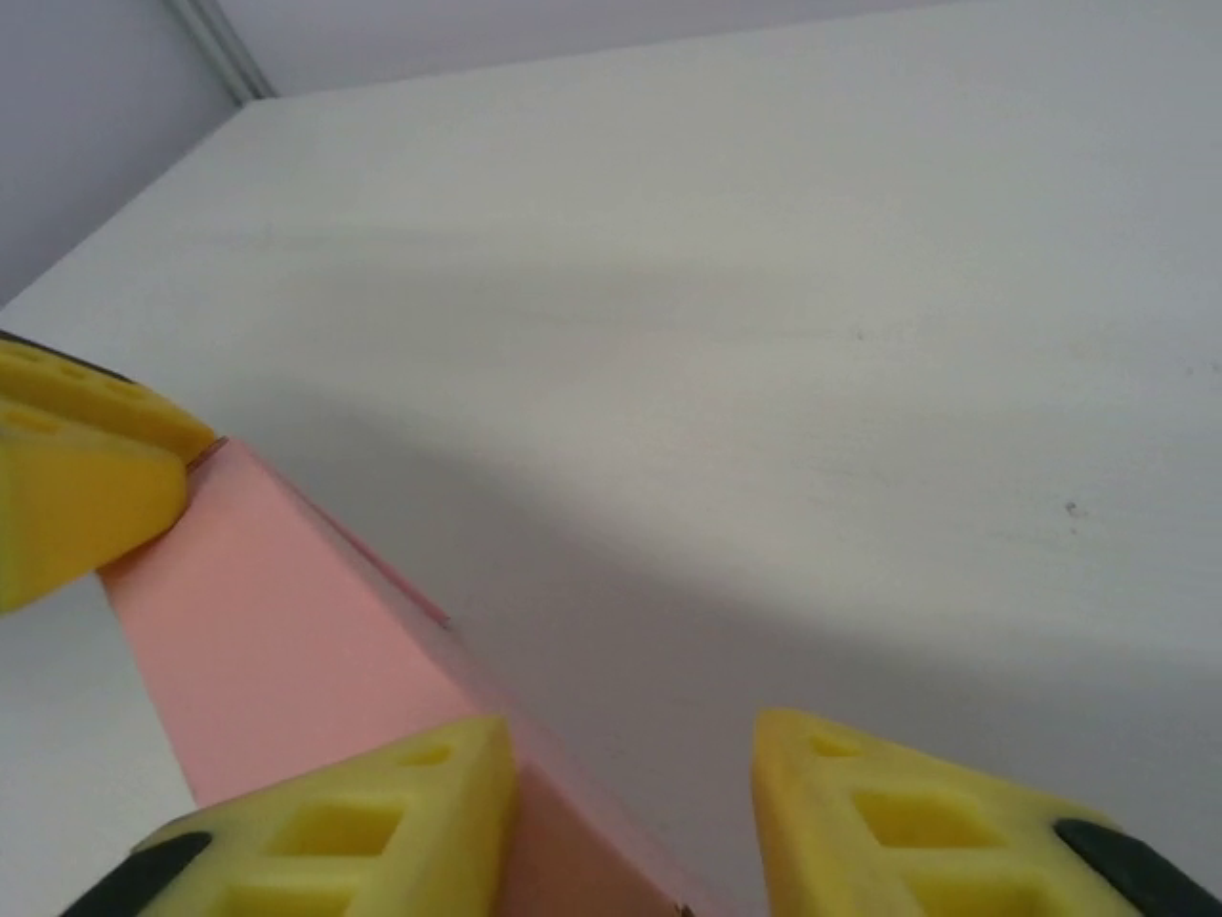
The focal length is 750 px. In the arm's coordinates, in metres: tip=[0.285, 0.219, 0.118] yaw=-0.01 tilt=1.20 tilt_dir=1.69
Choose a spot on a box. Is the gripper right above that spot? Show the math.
Box: pixel (287, 612)
Spot straight below the gripper: (766, 905)
Error right in the image ~ -0.064 m
Error up in the image ~ 0.032 m
Image right, in the arm's axes = (cos(yaw), sin(yaw)) = (cos(-0.01), sin(-0.01)) = (1.000, -0.010)
Image up, in the arm's axes = (-sin(yaw), cos(yaw)) = (0.010, 1.000)
Move = error right * image right + error up * image up = -0.064 * (1.000, -0.010) + 0.032 * (0.010, 1.000) = (-0.064, 0.033) m
New position = tip + move = (0.285, 0.219) + (-0.064, 0.033) = (0.221, 0.252) m
Distance to move = sqrt((-0.064)**2 + 0.033**2) = 0.072 m
Lined up (within 0.02 m)? 0.072 >= 0.02, so no
